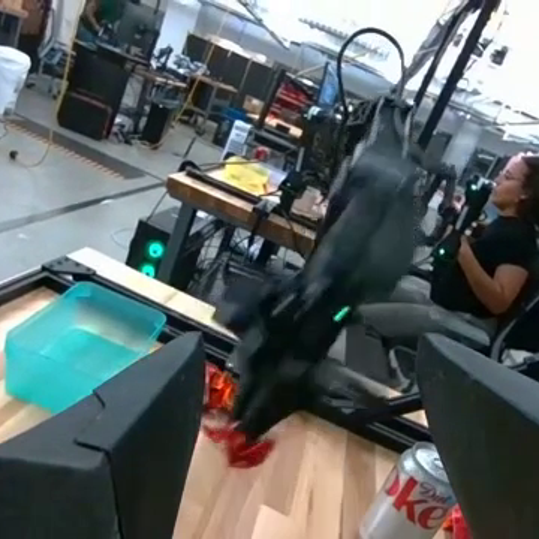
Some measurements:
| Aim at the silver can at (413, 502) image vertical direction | down |
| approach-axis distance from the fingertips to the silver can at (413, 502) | 267 millimeters |
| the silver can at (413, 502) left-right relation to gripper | right |
